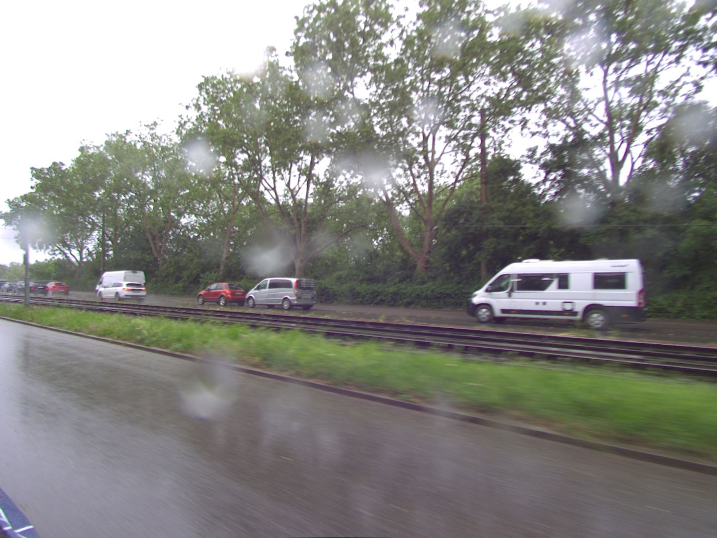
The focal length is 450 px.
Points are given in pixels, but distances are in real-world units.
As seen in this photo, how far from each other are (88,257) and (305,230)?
1824 inches

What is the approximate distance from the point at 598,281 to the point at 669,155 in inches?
811

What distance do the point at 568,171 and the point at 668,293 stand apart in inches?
276

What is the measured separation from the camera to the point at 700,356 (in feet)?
26.1

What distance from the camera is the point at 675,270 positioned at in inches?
795

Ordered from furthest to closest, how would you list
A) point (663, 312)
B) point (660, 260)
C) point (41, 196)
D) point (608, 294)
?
1. point (41, 196)
2. point (660, 260)
3. point (663, 312)
4. point (608, 294)

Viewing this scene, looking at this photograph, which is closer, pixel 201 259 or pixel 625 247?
pixel 625 247

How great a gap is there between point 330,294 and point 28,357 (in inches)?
916

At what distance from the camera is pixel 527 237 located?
2729cm

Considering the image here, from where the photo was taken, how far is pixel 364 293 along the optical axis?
29.6 metres

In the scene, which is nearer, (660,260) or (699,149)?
(660,260)

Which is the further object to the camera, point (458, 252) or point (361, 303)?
point (361, 303)

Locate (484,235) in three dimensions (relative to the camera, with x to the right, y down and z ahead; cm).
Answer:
(710, -183, 2561)

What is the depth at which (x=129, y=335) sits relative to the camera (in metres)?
10.2

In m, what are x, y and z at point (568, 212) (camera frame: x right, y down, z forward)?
(11.19, -2.91, 24.30)

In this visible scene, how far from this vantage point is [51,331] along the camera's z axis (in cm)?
1253

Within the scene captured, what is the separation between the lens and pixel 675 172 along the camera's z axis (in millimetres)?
27351

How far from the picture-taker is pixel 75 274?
206 ft

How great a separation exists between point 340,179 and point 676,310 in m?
29.9

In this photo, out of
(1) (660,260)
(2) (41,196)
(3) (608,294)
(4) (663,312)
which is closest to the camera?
(3) (608,294)

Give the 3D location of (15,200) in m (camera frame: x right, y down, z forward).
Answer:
(-46.15, -8.96, 58.36)

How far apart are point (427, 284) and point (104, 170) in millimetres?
33960

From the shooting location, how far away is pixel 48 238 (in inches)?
1978
